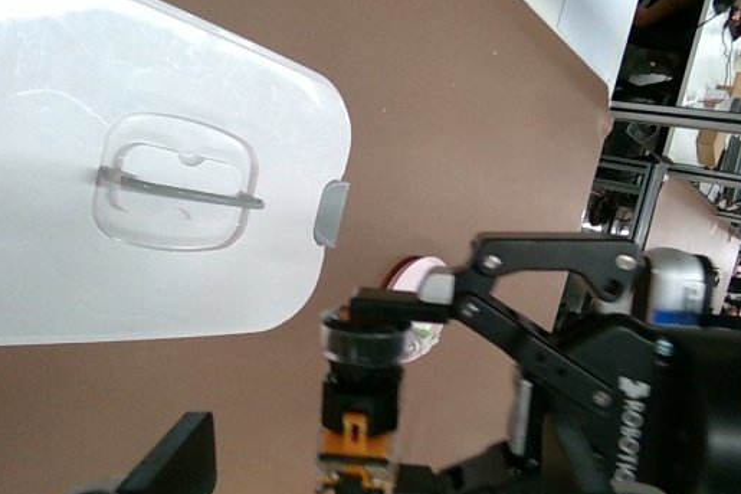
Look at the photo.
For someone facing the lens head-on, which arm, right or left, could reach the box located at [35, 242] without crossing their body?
right
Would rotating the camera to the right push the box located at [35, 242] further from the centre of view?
yes
